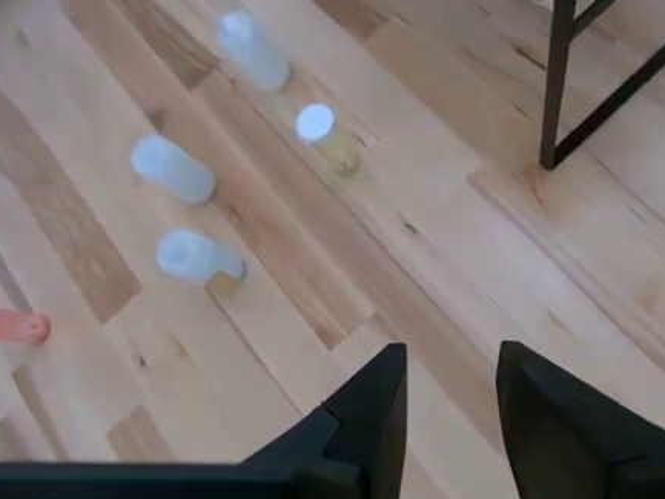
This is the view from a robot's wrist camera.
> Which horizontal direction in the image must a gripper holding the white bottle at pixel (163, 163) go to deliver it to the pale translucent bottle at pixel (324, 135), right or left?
Right.
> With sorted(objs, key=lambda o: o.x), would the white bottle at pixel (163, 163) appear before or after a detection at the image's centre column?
Before.
